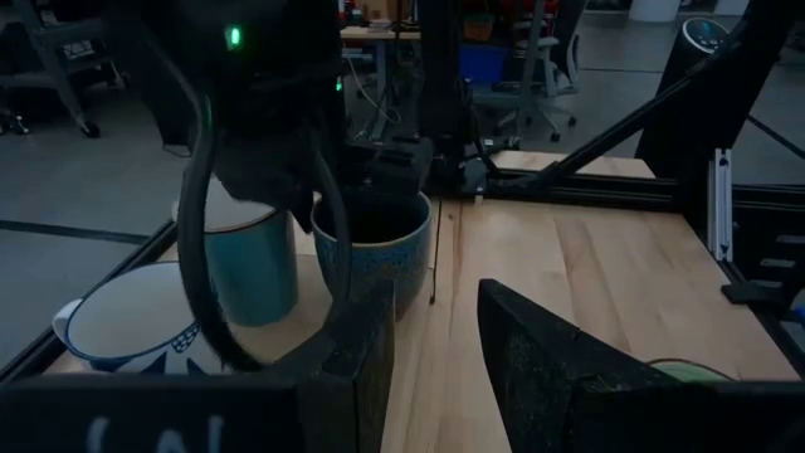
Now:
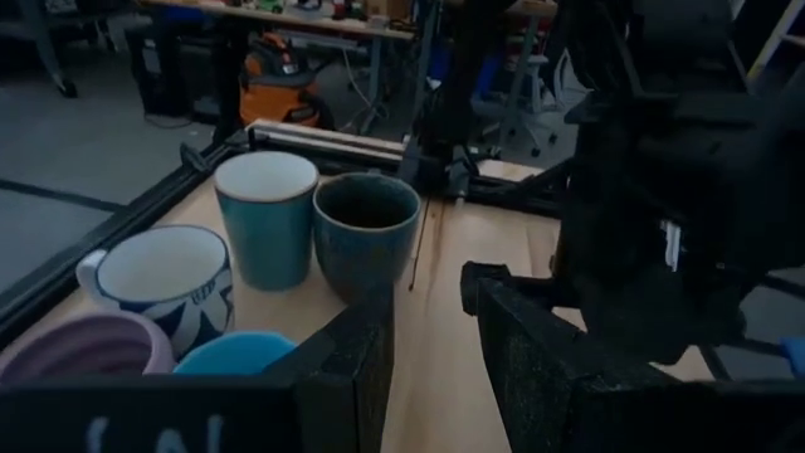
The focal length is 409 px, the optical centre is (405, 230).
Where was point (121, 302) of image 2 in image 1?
[92, 361]
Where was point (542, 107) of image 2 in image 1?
[557, 90]
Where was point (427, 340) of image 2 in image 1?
[455, 359]
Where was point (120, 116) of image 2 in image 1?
[140, 150]
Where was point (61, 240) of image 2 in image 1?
[93, 277]
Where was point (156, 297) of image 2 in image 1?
[132, 351]
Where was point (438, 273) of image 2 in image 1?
[462, 281]
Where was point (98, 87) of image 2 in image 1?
[118, 125]
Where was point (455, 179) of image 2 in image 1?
[471, 175]
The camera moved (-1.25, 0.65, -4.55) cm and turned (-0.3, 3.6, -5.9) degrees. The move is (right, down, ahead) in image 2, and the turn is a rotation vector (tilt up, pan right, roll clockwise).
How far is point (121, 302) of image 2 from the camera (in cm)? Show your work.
Same point in image 1: (92, 361)
Lens distortion: small
Corrected for the turn = (92, 361) rotated by (0.3, -3.6, 5.9) degrees = (37, 330)
Shift in x = 37 - 121 = -84 px
Pixels from centre = 37 - 405 = -368 px
Depth = (focal length * move right - pixels from centre * move ahead) / shift = (409 * (-1.25) - (-368) * (-4.55)) / (-84) = (-511.25 - 1674.4) / (-84) = -2185.65 / (-84) = 26.0 cm
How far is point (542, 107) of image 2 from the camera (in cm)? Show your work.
Same point in image 1: (557, 90)
Lens distortion: small
Corrected for the turn = (557, 90) rotated by (0.3, -3.6, 5.9) degrees = (542, 105)
Shift in y = 105 - 107 = -2 px, too small to triangulate
Depth by eye ~ 315.1 cm
